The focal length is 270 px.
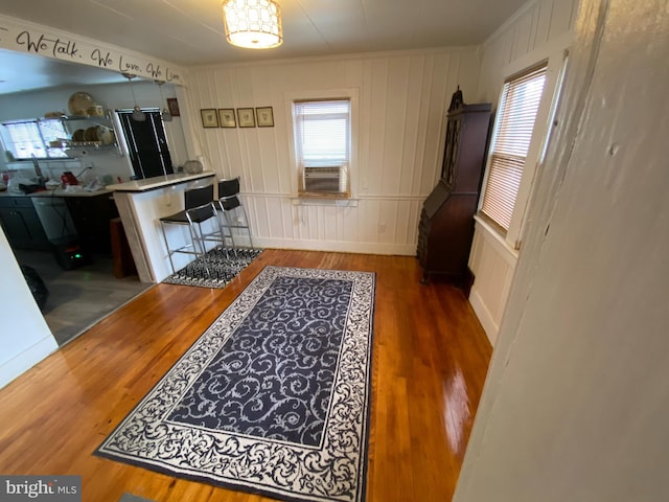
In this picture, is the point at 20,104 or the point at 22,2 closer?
the point at 22,2

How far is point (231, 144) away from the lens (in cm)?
349

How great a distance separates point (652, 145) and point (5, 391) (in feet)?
9.51

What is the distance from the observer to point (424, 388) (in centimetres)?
168

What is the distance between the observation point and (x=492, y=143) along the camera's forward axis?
2270 mm

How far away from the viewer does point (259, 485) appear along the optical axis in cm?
123

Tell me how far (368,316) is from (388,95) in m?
2.34

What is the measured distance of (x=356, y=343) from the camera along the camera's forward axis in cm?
205

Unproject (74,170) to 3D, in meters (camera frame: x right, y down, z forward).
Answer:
(-4.09, -1.26, 4.29)

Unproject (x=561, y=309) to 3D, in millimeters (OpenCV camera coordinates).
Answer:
(293, 75, 351)

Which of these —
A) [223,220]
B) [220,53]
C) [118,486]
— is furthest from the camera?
[223,220]

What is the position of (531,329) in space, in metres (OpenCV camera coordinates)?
(0.30, 0.12, 0.42)

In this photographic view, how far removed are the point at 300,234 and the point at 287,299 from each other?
4.32 ft

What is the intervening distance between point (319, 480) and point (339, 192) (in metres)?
2.80

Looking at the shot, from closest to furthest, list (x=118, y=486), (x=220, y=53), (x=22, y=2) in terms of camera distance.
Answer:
(x=118, y=486) → (x=22, y=2) → (x=220, y=53)

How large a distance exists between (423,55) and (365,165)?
1203 millimetres

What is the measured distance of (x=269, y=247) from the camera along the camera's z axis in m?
3.87

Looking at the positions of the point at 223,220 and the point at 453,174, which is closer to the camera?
the point at 453,174

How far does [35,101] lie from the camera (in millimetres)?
4102

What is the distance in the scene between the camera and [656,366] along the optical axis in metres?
0.23

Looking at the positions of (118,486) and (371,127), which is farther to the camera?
(371,127)

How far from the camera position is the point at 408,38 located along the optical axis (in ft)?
8.04

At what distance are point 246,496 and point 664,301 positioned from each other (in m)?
1.57
